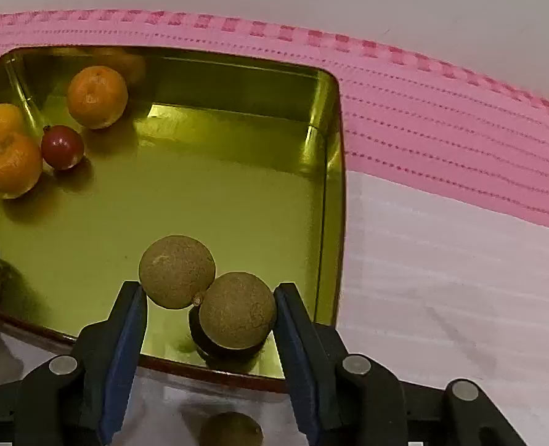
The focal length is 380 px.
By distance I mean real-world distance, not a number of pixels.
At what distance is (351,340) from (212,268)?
0.095m

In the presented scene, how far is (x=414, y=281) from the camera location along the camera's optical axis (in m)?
0.200

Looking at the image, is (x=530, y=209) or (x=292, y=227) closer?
(x=292, y=227)

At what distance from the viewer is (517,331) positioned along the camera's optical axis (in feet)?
0.621

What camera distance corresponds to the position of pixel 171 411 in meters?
0.151

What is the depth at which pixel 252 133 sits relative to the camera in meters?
0.244

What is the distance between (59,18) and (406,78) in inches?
13.66

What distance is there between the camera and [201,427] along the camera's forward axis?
0.139m

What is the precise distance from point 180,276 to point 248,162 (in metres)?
0.133

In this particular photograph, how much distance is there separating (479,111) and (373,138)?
120mm

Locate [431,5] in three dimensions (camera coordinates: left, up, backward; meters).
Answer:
(-0.147, 0.186, -0.277)

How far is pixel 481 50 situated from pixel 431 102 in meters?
0.097

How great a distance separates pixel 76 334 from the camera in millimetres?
163

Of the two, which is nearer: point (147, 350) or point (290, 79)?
point (147, 350)

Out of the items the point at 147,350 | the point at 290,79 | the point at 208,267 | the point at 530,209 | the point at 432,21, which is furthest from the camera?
the point at 432,21

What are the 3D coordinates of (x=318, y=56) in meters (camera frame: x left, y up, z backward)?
(-0.041, 0.139, -0.300)

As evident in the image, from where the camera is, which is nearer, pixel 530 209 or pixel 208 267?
pixel 208 267

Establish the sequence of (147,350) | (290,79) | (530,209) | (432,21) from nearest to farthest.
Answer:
(147,350)
(290,79)
(530,209)
(432,21)

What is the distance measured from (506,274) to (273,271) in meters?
0.150

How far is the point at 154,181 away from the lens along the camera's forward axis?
8.55 inches

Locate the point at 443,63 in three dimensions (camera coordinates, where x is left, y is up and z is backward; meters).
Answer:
(-0.164, 0.144, -0.310)

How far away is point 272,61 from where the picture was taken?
211 mm

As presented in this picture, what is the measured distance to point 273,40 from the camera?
30.5 cm
